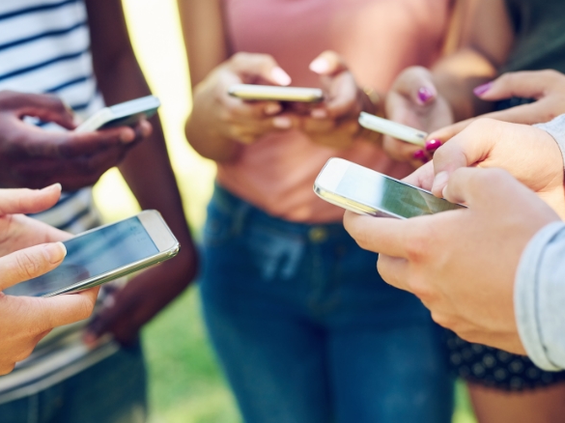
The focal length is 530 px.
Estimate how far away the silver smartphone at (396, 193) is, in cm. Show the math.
Edge pixels: (329, 158), (464, 208)
True size across the view ~ 20.2 cm
Size in the image = sqrt((464 - 329)**2 + (208 - 158)**2) = 144 px
Depth = focal length * true size / size in the image = 530 * 20.2 / 144 = 74.3 cm
